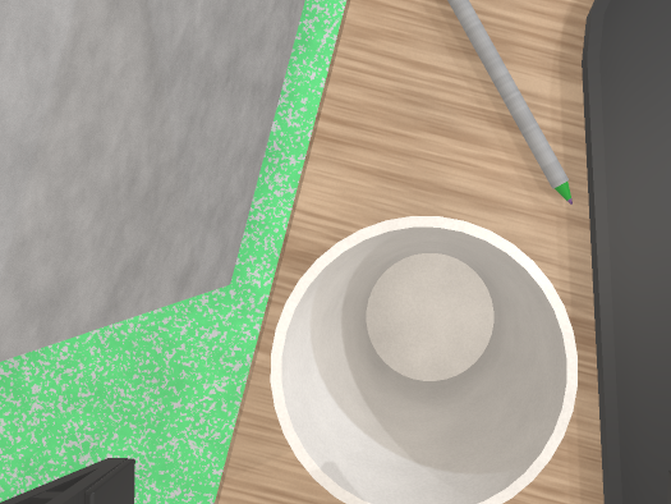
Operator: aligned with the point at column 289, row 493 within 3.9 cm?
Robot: No.
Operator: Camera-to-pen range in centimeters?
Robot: 29.2 cm.
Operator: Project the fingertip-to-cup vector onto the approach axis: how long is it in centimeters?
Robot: 15.5 cm.
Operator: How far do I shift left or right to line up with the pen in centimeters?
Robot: 2.6 cm right.
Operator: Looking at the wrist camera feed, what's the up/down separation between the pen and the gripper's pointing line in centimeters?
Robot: 11.3 cm up.
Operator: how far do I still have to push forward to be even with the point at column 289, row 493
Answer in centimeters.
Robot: 15.8 cm.
